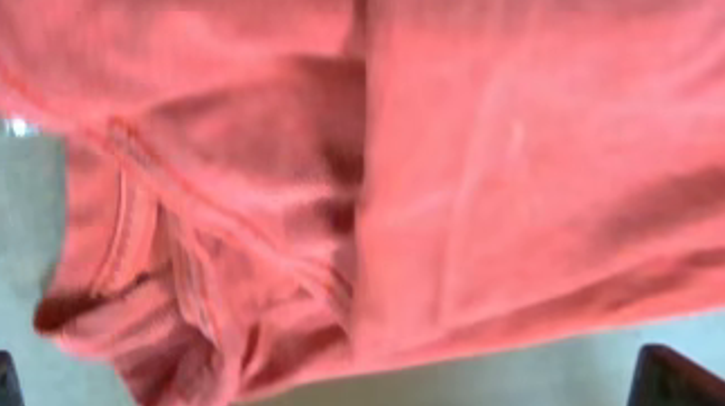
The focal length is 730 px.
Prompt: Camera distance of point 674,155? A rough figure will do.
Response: ~181 mm

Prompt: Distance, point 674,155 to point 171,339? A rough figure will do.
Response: ~159 mm

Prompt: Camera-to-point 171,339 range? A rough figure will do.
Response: ~238 mm

